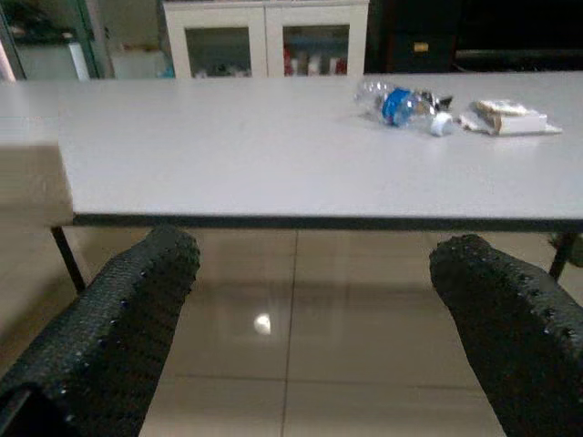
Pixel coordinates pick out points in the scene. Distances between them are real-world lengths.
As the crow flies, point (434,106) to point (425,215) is 313 mm.
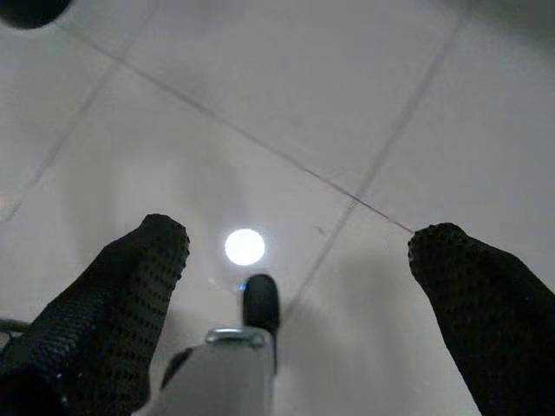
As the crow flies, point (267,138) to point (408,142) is 261 mm.
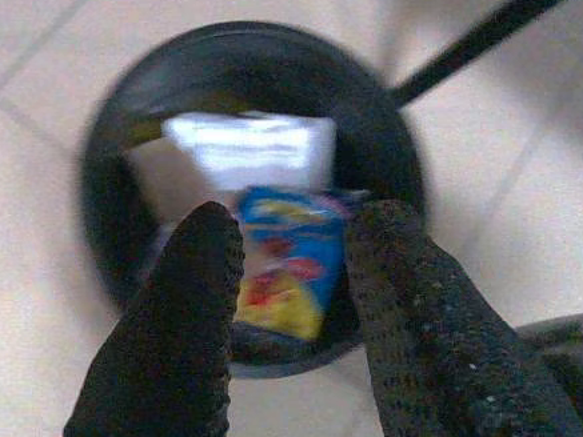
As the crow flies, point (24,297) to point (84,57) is 265 mm.
